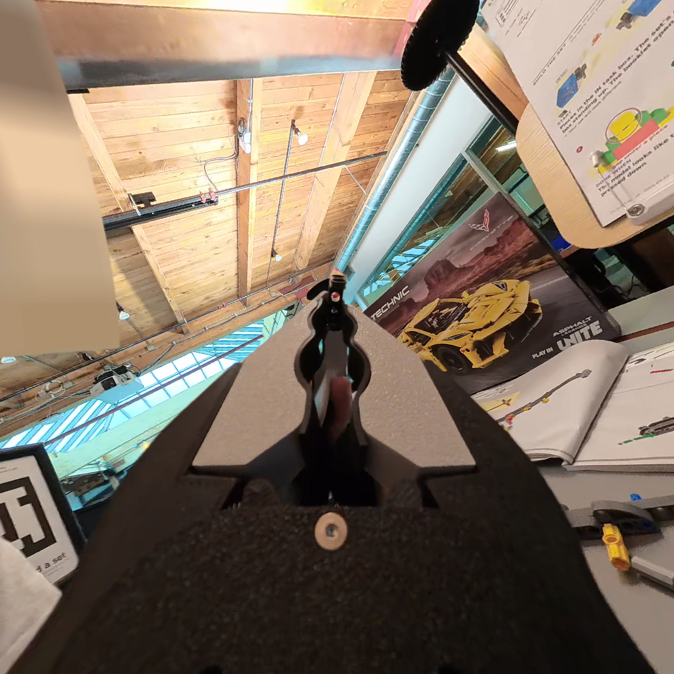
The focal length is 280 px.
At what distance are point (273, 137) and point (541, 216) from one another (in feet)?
10.613

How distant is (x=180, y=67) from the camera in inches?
62.19

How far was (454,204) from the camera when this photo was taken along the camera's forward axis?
15.465 ft

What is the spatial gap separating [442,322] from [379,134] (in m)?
4.549

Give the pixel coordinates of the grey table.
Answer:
(620, 601)

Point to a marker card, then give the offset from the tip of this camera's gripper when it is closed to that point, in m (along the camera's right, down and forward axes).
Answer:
(29, 510), offset (-0.612, 0.362, 0.411)

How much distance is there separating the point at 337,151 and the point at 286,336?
13.638 ft

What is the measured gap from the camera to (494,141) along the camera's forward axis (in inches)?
144.32

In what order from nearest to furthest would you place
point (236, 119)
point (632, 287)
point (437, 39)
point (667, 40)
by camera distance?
point (667, 40), point (437, 39), point (632, 287), point (236, 119)

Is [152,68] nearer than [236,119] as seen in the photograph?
Yes

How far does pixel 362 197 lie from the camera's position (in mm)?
4916

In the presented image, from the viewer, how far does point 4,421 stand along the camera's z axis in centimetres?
392.5

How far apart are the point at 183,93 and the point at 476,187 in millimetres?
3914

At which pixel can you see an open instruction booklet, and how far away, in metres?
(583, 404), 0.262 metres

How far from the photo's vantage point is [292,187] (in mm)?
3977

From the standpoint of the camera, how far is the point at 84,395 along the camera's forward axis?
4.388m

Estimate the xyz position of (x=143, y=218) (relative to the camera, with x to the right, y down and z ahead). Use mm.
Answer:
(-1705, -1045, 2494)

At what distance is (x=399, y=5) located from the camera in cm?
212.2

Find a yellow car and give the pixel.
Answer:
[485,317]

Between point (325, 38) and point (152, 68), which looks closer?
point (152, 68)

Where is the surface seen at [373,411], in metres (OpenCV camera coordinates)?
(0.010, 0.020, 0.078)
